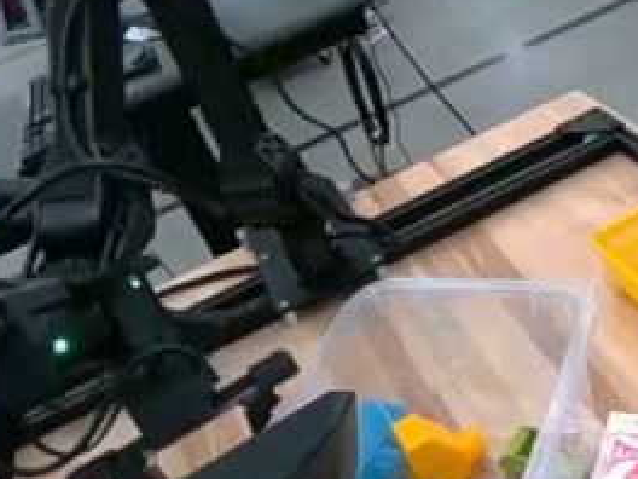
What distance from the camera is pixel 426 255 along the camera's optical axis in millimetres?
859

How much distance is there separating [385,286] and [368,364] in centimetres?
7.3

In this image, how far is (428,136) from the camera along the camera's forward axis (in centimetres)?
294.4

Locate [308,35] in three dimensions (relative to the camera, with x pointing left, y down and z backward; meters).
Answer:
(0.010, -0.309, -1.240)

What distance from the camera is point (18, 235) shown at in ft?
4.10

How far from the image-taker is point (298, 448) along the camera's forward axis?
0.283 feet

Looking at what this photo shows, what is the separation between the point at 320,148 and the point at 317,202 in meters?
2.31

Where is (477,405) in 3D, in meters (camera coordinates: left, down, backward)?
(-0.133, 0.139, -0.645)

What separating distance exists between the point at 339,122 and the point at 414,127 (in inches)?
12.04

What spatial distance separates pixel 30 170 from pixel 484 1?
3052 mm

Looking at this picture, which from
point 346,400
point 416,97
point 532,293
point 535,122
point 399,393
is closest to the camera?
point 346,400

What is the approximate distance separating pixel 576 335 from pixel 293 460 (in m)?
0.42

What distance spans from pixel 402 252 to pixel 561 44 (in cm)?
262.7

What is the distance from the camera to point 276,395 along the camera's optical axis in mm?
627

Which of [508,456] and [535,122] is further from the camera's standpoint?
[535,122]

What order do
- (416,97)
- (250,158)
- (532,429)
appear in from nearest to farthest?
(532,429), (250,158), (416,97)

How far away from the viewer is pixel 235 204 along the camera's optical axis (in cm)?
80.2

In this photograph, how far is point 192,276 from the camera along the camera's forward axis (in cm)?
99.6

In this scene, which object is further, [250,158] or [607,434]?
[250,158]

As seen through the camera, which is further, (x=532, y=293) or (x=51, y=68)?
(x=51, y=68)

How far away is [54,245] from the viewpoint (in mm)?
605

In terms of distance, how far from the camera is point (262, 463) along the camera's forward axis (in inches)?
3.22

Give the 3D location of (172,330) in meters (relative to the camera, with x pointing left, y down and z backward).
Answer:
(0.106, 0.069, -0.619)
